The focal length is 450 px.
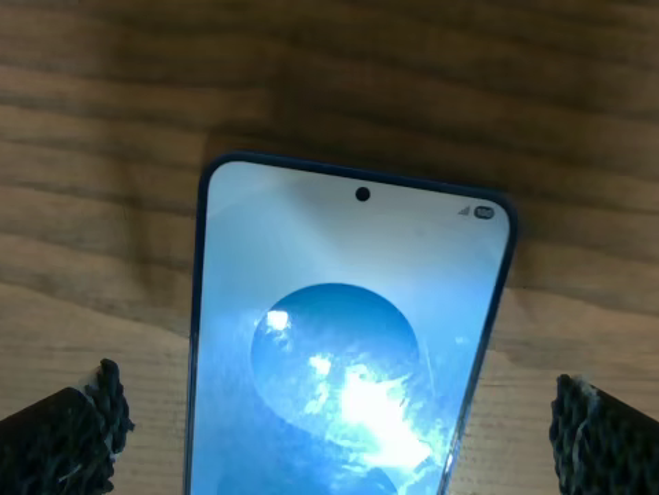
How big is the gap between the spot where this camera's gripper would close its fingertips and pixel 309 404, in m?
0.027

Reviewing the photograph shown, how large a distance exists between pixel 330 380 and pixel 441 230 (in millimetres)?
48

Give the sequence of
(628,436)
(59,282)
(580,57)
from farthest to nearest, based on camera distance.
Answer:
1. (59,282)
2. (580,57)
3. (628,436)

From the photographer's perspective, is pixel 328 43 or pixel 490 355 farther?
pixel 490 355

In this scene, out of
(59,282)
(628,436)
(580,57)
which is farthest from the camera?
(59,282)

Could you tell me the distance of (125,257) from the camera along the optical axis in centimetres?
11.7

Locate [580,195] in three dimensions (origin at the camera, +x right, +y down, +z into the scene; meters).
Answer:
(0.063, -0.013, 0.109)

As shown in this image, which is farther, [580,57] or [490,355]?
[490,355]

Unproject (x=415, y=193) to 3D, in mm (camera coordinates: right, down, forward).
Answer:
(20, -12, 102)

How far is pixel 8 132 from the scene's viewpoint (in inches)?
4.28

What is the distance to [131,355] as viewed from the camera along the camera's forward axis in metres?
0.126

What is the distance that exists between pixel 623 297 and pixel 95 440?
5.14 inches

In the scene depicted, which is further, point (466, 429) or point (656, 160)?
point (466, 429)

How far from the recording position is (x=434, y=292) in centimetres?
10.8

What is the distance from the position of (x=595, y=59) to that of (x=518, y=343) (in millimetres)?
73

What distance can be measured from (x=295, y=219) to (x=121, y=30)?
57mm

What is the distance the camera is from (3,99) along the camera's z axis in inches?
4.20

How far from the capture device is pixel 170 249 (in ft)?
0.381

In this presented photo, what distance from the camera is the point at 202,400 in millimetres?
122

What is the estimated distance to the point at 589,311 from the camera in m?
0.118

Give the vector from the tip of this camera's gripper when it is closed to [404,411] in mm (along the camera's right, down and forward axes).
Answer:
(17, 10, 23)

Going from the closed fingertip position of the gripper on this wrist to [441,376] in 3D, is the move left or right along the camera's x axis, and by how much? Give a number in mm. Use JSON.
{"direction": "right", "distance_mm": 27}

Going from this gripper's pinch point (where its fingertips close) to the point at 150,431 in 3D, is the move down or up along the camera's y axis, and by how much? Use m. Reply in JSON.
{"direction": "down", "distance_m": 0.020}

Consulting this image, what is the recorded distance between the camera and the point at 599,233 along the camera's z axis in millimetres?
111

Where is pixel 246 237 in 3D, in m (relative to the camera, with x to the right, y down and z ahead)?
(-0.020, -0.002, 0.107)

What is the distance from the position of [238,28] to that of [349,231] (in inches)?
2.05

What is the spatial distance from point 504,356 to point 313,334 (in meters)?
0.054
